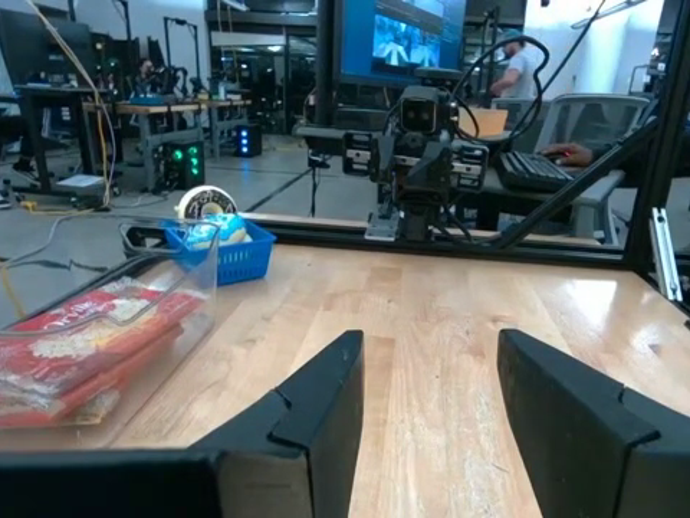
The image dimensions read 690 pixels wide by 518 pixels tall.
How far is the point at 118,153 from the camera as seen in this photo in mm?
4374

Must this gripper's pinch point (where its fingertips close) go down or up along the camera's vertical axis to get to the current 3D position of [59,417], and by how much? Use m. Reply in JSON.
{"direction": "down", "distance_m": 0.088}

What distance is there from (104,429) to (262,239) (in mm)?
315

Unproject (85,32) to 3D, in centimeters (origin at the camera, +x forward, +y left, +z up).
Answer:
(406.4, 214.7, 188.5)

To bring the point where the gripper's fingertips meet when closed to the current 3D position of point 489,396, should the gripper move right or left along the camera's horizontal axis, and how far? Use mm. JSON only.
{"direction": "right", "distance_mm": 106}

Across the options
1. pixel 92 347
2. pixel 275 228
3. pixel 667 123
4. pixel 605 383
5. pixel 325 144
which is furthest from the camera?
pixel 325 144

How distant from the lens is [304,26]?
515.6 centimetres

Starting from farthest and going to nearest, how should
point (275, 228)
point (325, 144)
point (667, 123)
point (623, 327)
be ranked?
1. point (325, 144)
2. point (275, 228)
3. point (667, 123)
4. point (623, 327)

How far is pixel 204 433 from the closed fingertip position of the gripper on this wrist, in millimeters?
292

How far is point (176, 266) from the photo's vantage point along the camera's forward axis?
0.654 meters

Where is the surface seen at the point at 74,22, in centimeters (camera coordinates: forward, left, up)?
(401.3, 220.9, 194.0)

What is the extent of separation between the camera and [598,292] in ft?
2.012

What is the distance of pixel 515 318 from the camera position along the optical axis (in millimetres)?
537

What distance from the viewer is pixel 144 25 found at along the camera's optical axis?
4.763 meters

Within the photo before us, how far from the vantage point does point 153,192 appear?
4.439 meters

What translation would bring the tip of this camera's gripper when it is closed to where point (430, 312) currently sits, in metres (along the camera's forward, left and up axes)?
(0.438, -0.082, -0.044)

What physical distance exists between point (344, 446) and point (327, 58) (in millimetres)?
1194

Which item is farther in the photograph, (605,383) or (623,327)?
(623,327)

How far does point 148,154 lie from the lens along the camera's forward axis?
430.4 centimetres

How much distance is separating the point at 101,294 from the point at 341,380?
0.459m

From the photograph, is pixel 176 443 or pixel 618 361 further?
pixel 618 361

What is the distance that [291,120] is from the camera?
5399 mm

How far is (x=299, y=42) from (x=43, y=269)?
3633 millimetres

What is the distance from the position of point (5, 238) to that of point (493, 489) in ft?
12.316

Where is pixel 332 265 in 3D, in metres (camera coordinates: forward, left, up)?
(0.685, 0.016, -0.010)

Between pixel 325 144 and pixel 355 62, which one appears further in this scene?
pixel 325 144

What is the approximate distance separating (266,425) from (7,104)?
4.916m
